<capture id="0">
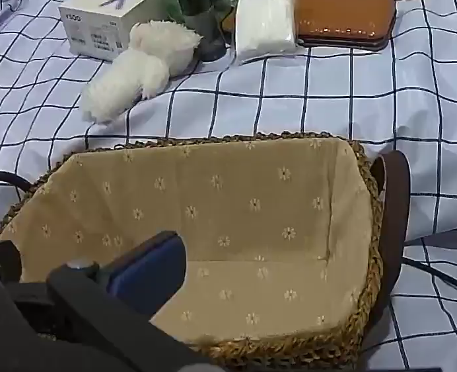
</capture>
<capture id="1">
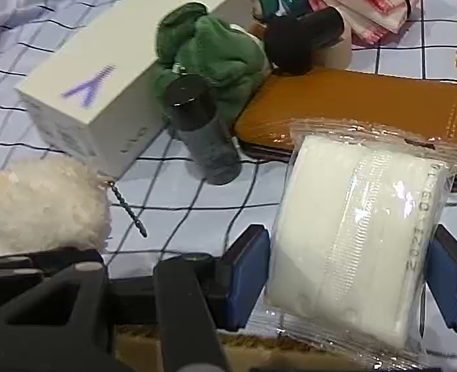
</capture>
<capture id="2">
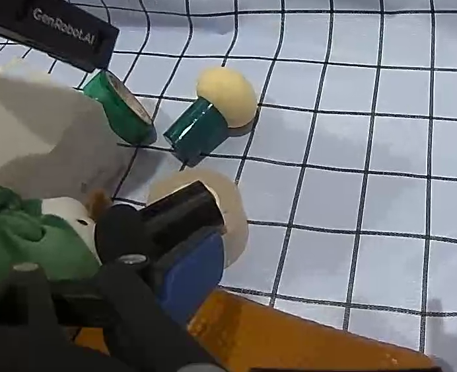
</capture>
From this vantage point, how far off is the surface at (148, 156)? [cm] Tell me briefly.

I'd estimate 29.8 centimeters.

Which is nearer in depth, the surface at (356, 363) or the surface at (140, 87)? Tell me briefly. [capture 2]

Pretty sure it's the surface at (356, 363).

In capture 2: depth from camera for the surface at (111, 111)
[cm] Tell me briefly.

About 26.7 centimeters from the camera.

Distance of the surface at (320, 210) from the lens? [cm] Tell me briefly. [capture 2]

That's 25.4 centimeters.

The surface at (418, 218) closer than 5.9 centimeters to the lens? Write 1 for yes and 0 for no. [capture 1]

0

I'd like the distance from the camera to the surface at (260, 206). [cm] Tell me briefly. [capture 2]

Roughly 26.2 centimeters.

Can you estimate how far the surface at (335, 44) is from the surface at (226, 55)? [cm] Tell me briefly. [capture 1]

That's roughly 8.7 centimeters.

